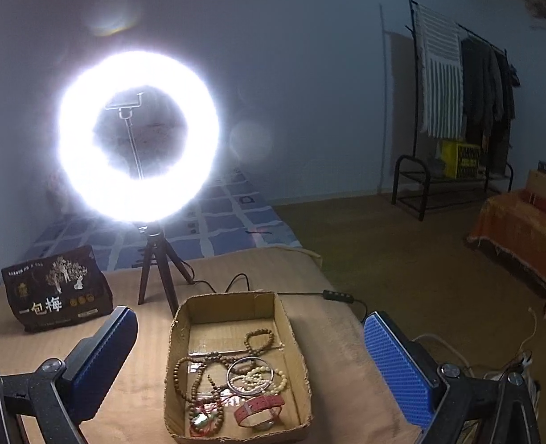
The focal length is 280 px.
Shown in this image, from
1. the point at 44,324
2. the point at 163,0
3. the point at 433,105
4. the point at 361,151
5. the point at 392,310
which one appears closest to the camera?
the point at 44,324

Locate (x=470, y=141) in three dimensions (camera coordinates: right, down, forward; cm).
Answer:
(159.8, -64.5, 171.8)

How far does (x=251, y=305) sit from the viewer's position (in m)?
0.47

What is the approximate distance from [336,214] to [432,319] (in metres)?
1.01

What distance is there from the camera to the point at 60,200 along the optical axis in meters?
0.98

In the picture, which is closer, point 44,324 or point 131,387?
point 131,387

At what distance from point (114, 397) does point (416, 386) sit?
0.43 meters

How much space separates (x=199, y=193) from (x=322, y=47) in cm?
130.6

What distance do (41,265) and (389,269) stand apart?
1273mm

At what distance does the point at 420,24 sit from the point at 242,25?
1.18 m

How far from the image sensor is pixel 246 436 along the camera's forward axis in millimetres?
268

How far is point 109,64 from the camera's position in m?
0.30

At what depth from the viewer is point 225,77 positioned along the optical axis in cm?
150.7

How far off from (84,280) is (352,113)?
1900mm

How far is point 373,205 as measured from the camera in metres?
1.90

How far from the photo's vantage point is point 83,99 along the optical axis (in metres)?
0.32

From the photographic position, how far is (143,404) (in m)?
0.30

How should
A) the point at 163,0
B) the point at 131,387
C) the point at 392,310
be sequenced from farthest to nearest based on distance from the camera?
1. the point at 163,0
2. the point at 392,310
3. the point at 131,387

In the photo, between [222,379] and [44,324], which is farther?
[44,324]

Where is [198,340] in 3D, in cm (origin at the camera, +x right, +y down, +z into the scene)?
(-12.3, 20.1, 42.2)

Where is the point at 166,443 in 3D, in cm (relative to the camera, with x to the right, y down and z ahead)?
(-13.0, 28.8, 24.9)

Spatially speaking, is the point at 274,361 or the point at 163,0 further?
the point at 163,0

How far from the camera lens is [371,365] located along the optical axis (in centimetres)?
37.8
